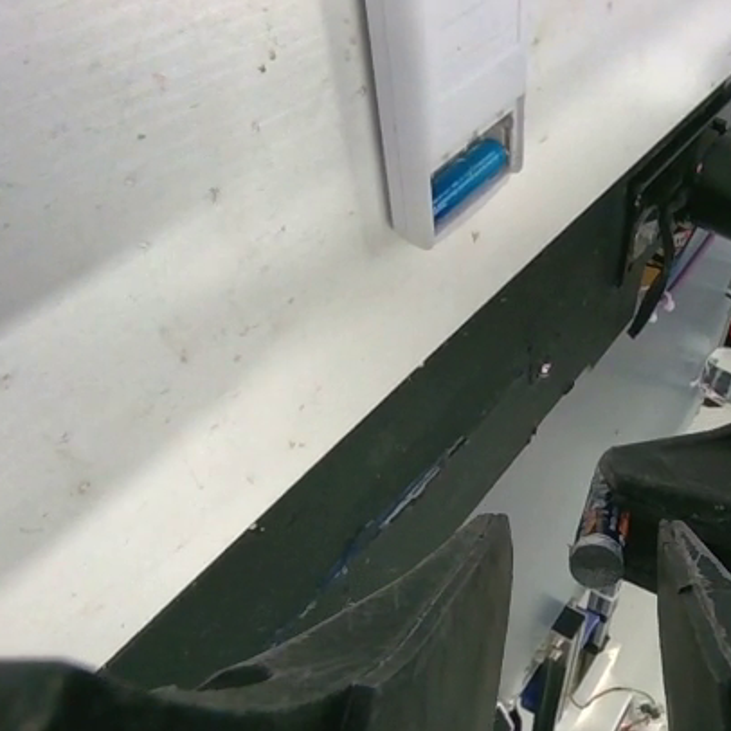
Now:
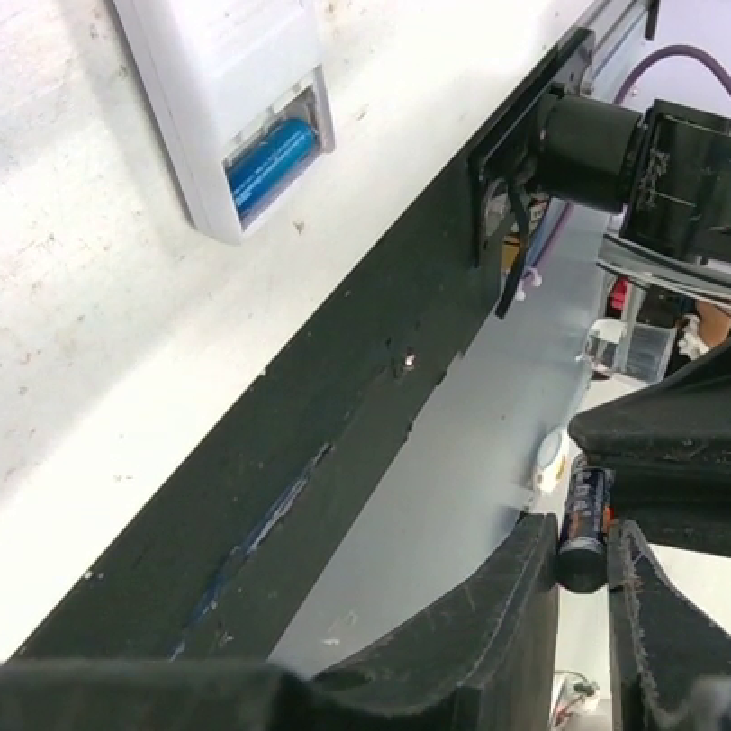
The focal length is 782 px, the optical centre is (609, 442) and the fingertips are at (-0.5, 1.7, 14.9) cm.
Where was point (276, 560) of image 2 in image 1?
[401, 538]
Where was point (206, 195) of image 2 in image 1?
[410, 202]
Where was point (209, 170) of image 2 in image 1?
[418, 180]
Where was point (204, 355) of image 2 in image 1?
[378, 343]
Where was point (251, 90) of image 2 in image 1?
[465, 114]
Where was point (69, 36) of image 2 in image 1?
[329, 59]
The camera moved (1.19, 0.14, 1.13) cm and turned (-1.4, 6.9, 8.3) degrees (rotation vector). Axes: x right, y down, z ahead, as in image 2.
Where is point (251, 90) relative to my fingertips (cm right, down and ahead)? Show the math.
Match in image 1: (465, 114)
Lens distortion: small
With the camera's turn undone = (465, 114) rotated by (1.4, -6.9, -8.3) degrees = (313, 112)
Disparity in x = 313 - 251 = 62 px
Pixels from centre = 313 - 609 = -296 px
Depth = (focal length * move right - pixels from centre * move ahead) / disparity = (782 * 1.19 - (-296) * 1.13) / 62 = (930.58 - (-334.48)) / 62 = 1265.06 / 62 = 20.4 cm
Right of the camera = (x - centre x) * depth / focal length = (251 - 609) * 20.4 / 782 = -9.3 cm
Down from the camera = (y - centre y) * depth / focal length = (90 - 442) * 20.4 / 782 = -9.2 cm
From the fingertips = (right, down, depth) - fingertips = (-9.3, -9.2, 20.4) - (-0.5, 1.7, 14.9) = (-8.8, -10.9, 5.5) cm
Is that point where the fingertips would close? no
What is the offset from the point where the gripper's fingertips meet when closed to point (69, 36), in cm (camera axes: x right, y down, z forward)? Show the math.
Match in image 1: (329, 59)
Lens distortion: small
With the camera's turn undone = (329, 59) rotated by (1.4, -6.9, -8.3) degrees = (154, 67)
Disparity in x = 154 - 69 = 85 px
Pixels from centre = 154 - 609 = -455 px
Depth = (focal length * move right - pixels from centre * move ahead) / disparity = (782 * 1.19 - (-455) * 1.13) / 85 = (930.58 - (-514.15)) / 85 = 1444.73 / 85 = 17.0 cm
Right of the camera ~ -12.0 cm
Down from the camera ~ -9.0 cm
From the fingertips = (right, down, depth) - fingertips = (-12.0, -9.0, 17.0) - (-0.5, 1.7, 14.9) = (-11.5, -10.7, 2.1) cm
Is that point where the fingertips would close? no
